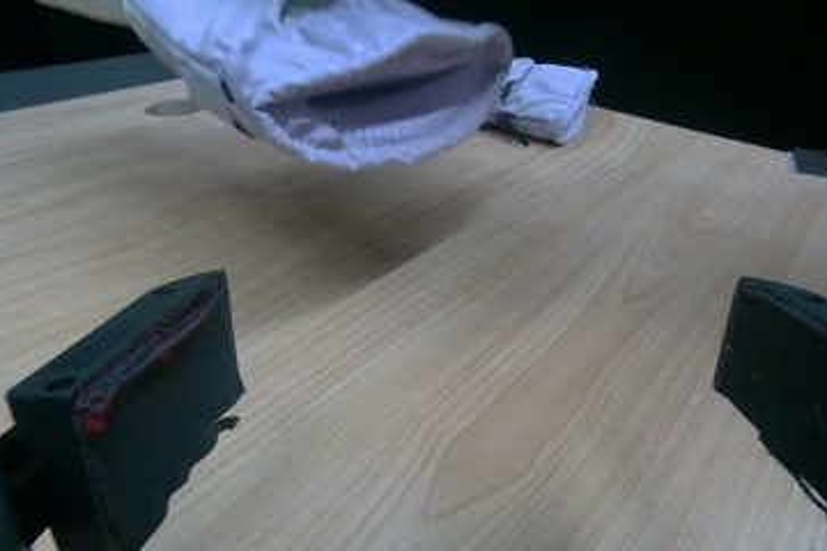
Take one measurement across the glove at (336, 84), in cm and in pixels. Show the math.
Actual size ≈ 12.3 cm
Edges: (187, 84), (501, 84)
Size in pixels = 501 - 187 = 314 px
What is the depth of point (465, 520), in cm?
13.4
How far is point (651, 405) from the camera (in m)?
0.168
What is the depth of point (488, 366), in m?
0.181
